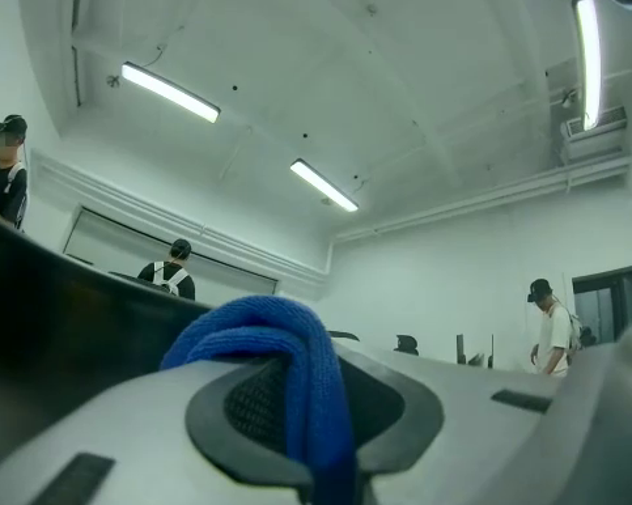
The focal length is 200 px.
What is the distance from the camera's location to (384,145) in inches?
95.15

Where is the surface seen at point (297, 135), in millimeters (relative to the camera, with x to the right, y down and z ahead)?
(-245, -1622, 2465)

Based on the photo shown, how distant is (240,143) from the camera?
2458 millimetres

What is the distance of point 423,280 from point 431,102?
2.368m

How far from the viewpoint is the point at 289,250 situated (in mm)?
3811

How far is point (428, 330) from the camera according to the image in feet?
8.058

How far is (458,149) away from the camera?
7.016 ft

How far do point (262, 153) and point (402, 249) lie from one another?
276.2 cm

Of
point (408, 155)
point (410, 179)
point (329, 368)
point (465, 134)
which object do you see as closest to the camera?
point (329, 368)

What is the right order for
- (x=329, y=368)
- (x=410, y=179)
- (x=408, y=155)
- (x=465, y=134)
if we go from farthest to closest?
(x=410, y=179) > (x=408, y=155) > (x=465, y=134) > (x=329, y=368)

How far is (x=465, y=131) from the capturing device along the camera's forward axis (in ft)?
6.150

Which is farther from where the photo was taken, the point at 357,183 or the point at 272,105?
the point at 357,183

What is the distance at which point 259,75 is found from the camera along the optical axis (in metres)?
1.689

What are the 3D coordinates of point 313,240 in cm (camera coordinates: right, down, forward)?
(-5.6, -26.8, 422.4)

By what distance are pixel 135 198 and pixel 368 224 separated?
3.757 metres

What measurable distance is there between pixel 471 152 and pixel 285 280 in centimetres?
380.6

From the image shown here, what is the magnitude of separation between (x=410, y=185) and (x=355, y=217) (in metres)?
1.336

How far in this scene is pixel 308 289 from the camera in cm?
421.1

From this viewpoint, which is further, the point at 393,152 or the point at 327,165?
the point at 327,165

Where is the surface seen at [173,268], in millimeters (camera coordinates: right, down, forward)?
(-1202, 149, 1443)

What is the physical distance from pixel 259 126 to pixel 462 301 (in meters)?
3.614

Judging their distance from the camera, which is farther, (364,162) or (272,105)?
(364,162)

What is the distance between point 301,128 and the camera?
2.359 m
